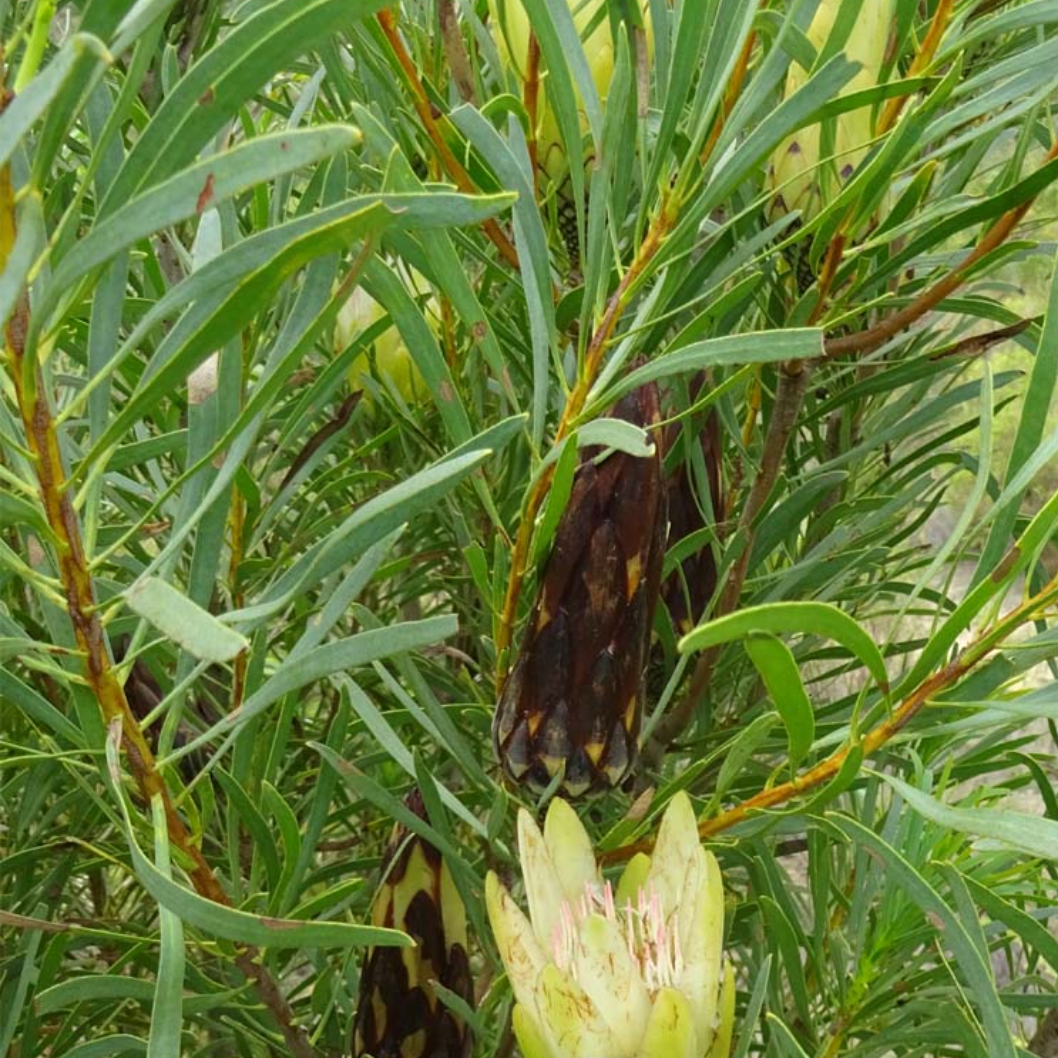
what length is the dark brown cone at column 590, row 625
[1] 20.8 cm
[2] 9.9 cm
Answer: 2
From where this photo was taken, how far away is the narrow green leaf at column 1041, row 836?
[1] 85.9 cm
[2] 48.2 cm
Answer: 2
depth from camera for the dark brown cone at column 590, row 625
[1] 56.1 cm
[2] 164.2 cm
[3] 32.8 cm
[4] 96.0 cm
Answer: 1
Work out how far the slender twig at column 611, row 321 is from the camera's viewpoint.
[1] 121.7 cm
[2] 81.4 cm
[3] 54.5 cm
Answer: 3
